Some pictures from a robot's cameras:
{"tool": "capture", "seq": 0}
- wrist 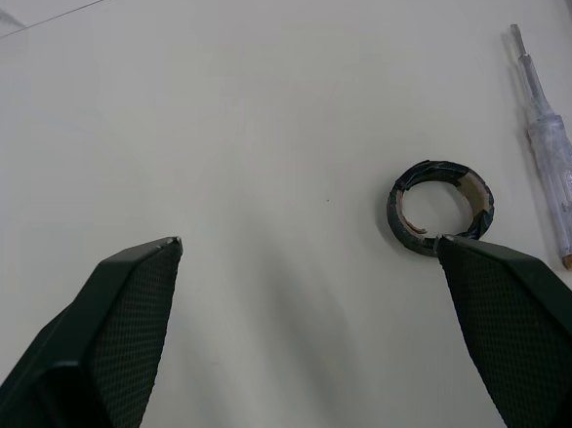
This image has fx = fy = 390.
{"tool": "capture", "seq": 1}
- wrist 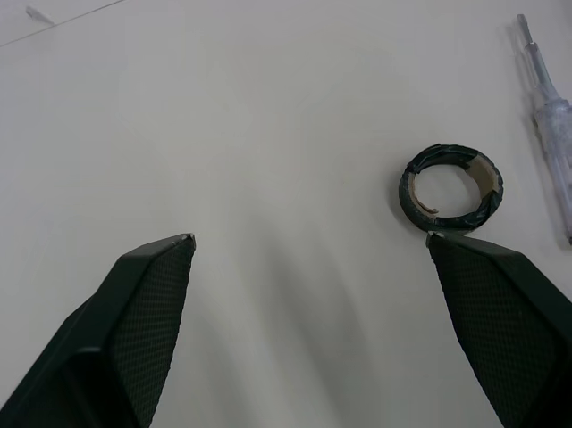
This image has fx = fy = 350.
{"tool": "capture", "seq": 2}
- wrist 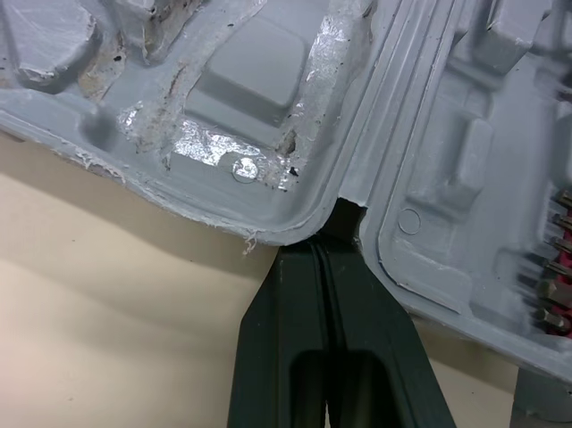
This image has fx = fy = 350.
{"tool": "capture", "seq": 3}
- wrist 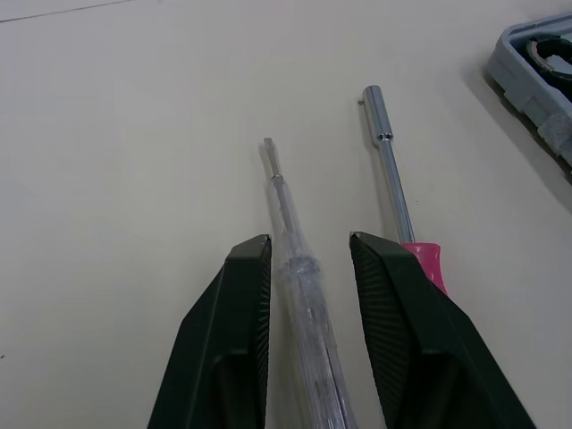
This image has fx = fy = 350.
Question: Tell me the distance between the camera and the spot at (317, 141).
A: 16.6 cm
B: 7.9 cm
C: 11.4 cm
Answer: A: 16.6 cm

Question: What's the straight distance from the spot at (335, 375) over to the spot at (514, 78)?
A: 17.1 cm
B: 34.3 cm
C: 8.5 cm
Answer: A: 17.1 cm

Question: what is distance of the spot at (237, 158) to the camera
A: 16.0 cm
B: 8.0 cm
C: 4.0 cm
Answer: A: 16.0 cm

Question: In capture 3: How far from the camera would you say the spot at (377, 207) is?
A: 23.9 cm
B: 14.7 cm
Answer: B: 14.7 cm

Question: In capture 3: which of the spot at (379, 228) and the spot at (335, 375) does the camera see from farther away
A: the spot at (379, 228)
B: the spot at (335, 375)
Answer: A: the spot at (379, 228)

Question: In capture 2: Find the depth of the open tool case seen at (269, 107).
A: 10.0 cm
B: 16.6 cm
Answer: A: 10.0 cm

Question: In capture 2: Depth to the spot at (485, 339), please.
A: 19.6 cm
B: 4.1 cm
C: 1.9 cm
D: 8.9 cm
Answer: D: 8.9 cm

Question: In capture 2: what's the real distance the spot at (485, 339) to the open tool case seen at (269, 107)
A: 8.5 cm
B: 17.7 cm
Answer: A: 8.5 cm

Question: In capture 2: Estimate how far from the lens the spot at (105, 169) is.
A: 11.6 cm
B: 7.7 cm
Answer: B: 7.7 cm

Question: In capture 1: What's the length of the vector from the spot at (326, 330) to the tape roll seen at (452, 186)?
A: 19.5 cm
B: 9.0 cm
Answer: B: 9.0 cm

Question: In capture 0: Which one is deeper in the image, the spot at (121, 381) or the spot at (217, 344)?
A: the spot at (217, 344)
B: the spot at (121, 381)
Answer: A: the spot at (217, 344)

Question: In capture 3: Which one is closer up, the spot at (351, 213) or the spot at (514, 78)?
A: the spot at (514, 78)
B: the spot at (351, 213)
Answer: B: the spot at (351, 213)

